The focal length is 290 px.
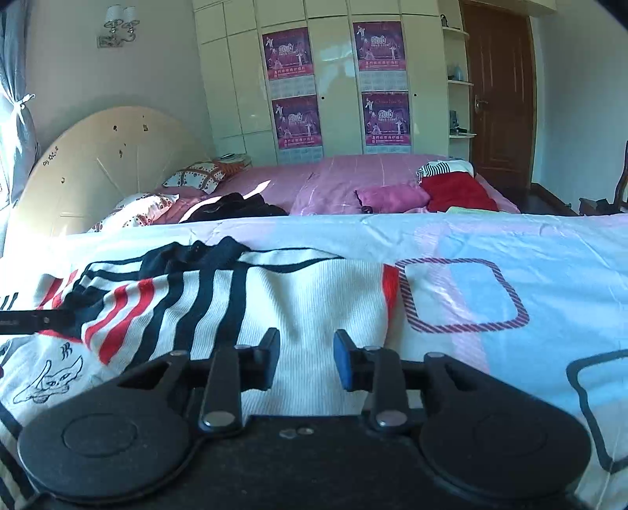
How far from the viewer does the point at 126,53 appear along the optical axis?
4.003ft

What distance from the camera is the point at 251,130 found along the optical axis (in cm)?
233.4

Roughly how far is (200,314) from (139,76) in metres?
2.026

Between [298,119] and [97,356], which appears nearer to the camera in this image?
[97,356]

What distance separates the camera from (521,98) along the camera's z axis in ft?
6.586

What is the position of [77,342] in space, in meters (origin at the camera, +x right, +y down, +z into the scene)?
(-0.246, 0.080, 0.235)

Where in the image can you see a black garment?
(236, 207)

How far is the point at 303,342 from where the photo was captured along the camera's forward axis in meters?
0.198

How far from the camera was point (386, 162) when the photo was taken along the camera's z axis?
1.578 metres

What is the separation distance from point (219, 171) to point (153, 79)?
906 mm

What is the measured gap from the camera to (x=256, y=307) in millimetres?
234

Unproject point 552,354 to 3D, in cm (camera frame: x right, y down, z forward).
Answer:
(18.5, 6.5, 15.6)

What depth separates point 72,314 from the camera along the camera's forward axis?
0.255m

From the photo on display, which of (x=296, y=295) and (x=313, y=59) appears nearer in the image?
(x=296, y=295)

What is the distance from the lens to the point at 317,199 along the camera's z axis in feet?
3.658

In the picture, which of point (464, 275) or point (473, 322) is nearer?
point (473, 322)

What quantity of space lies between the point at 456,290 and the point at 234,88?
101.10 inches

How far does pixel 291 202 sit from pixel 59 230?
1123mm

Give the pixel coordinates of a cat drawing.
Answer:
[51,381]

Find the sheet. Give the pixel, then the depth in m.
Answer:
(530, 274), 0.234 m

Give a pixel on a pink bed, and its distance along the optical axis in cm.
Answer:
(353,180), 128.6 cm
